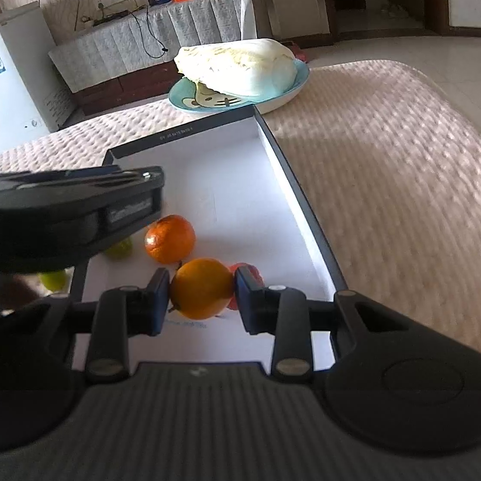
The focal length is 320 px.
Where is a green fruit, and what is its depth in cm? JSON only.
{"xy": [57, 284], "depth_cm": 26.3}
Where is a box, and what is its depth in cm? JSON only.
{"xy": [232, 181], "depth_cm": 31.0}
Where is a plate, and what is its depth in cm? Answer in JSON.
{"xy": [191, 97], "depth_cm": 47.3}
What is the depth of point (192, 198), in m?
0.308
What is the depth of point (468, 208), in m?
0.198
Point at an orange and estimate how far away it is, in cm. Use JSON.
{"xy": [200, 290], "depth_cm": 13.1}
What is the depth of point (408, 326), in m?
0.063
